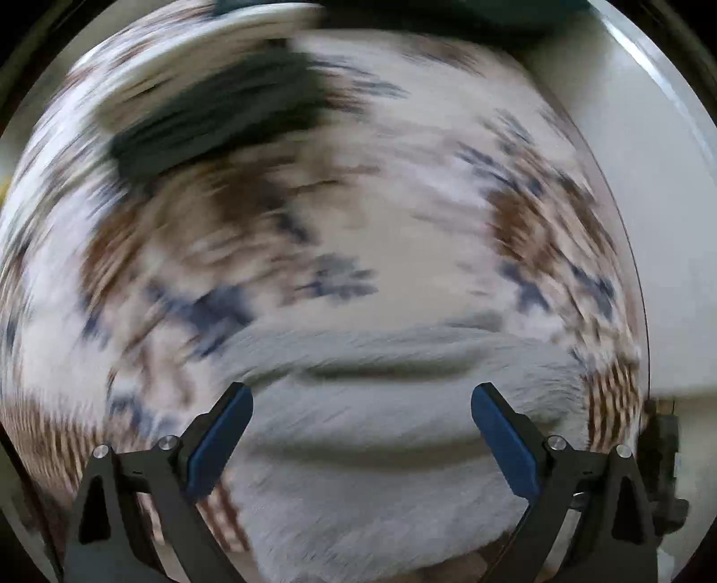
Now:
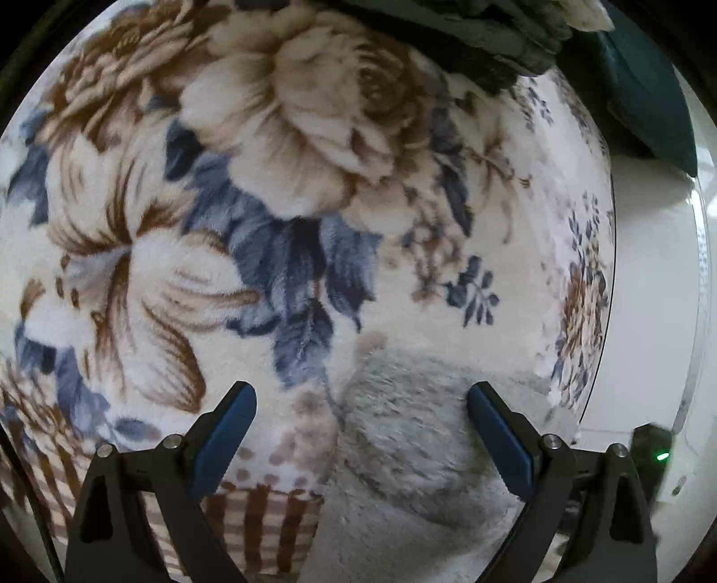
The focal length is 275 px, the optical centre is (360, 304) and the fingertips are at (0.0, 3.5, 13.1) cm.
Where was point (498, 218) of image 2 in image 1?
[342, 214]
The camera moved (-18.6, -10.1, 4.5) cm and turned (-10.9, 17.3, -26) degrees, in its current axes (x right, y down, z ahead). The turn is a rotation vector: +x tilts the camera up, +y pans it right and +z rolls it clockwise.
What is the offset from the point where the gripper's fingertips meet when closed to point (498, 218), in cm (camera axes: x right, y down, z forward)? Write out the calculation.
Same point in image 1: (342, 214)
Lens distortion: too large to triangulate
Depth ≈ 24.1 cm
Right of the camera ≈ 13.9 cm
Down from the camera ≈ -8.6 cm
From the fingertips = (right, down, depth) - fingertips = (13.9, -8.6, 24.1) - (0.0, 3.5, 13.1) = (13.9, -12.1, 11.0) cm
Is that point where the fingertips would close? no
